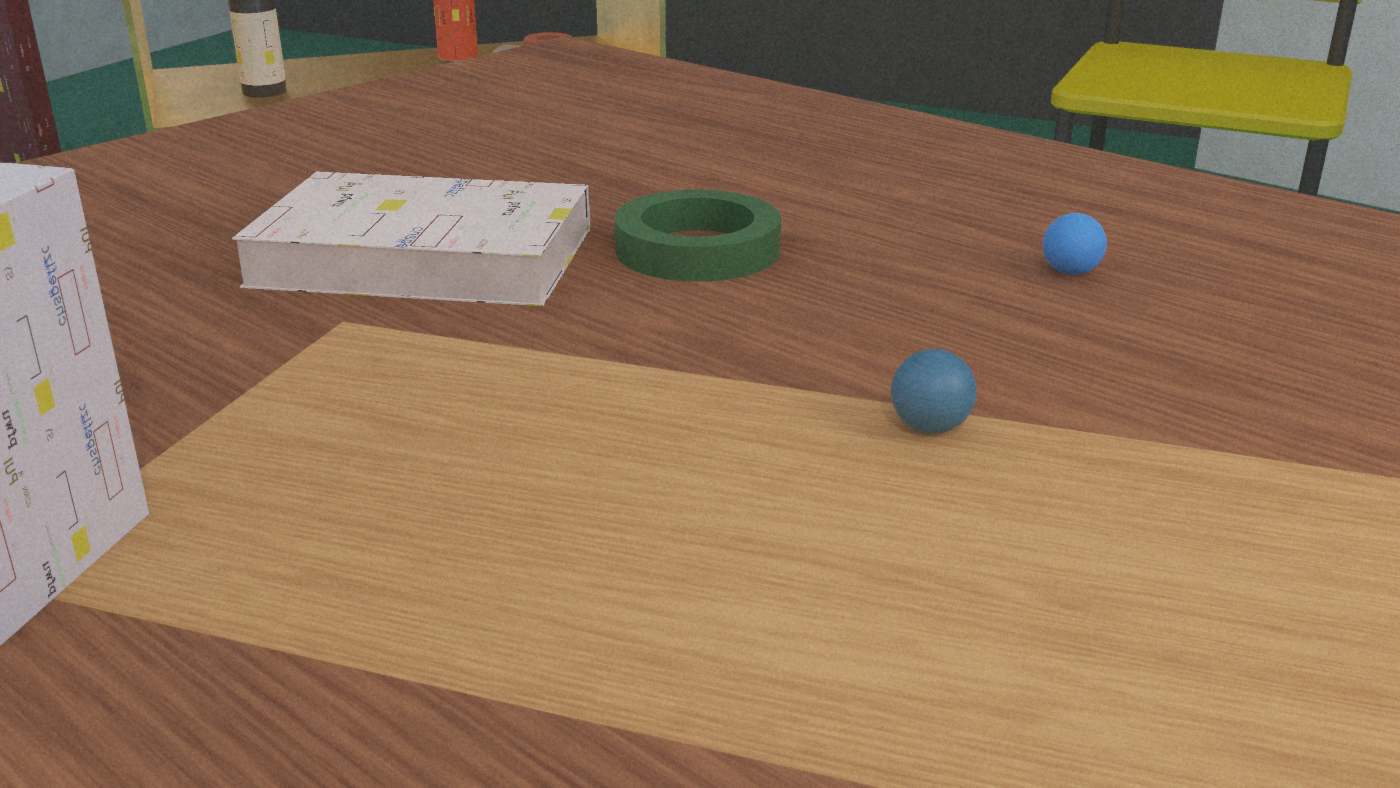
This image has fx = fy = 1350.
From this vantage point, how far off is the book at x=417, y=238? 0.84 m
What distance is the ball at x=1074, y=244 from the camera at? 0.85 m
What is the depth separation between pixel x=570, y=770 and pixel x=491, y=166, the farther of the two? 0.61 m
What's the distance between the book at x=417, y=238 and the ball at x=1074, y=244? 0.41 m
